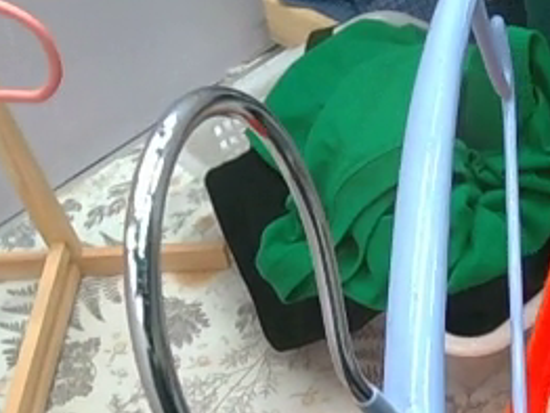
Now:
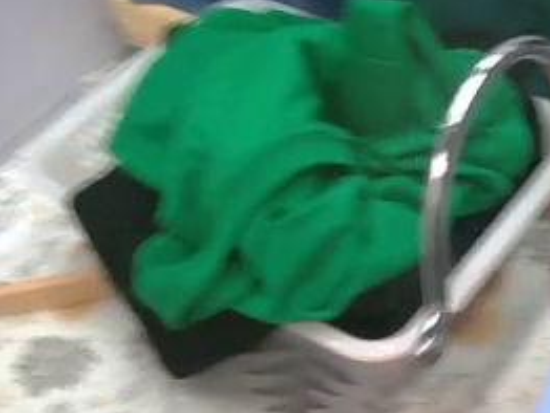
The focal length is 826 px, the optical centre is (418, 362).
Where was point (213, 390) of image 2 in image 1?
[308, 365]
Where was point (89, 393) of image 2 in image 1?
[198, 352]
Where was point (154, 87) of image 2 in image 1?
[293, 83]
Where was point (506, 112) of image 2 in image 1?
out of view
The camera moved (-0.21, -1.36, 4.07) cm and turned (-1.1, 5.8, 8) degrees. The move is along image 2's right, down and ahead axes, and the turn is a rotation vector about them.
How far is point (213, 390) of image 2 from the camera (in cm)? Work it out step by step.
Match in image 1: (308, 365)
Lens distortion: small
Corrected for the turn = (308, 365) rotated by (1.1, -5.8, -8) degrees = (222, 371)
Disparity in y = 371 − 390 = -19 px
Pixels from centre = 371 − 362 = 9 px
Depth = (focal length × move down − pixels from centre × move ahead) ÷ disparity = (826 × (-1.36) − 9 × 4.07) ÷ (-19) = (-1123.36 − 36.63) ÷ (-19) = -1159.99 ÷ (-19) = 61.1 cm
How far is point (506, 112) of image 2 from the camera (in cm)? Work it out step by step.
Match in image 1: out of view, so can't triangulate
Estimated depth ≈ 53.8 cm
